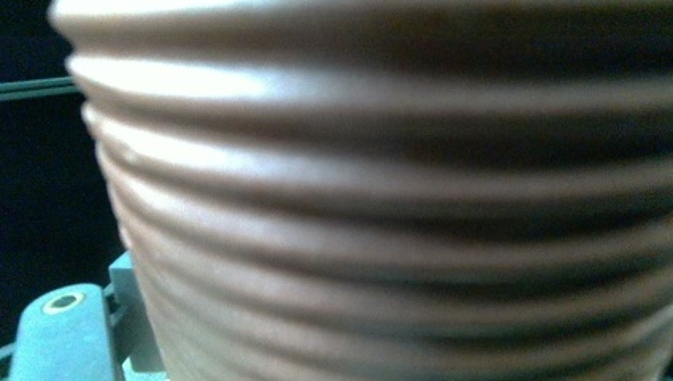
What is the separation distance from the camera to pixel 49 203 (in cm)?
97.2

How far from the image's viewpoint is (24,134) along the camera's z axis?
88.9cm

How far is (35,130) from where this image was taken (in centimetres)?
90.2

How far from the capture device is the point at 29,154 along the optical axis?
910 millimetres

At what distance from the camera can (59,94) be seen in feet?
2.996

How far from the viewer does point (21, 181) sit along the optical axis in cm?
91.6
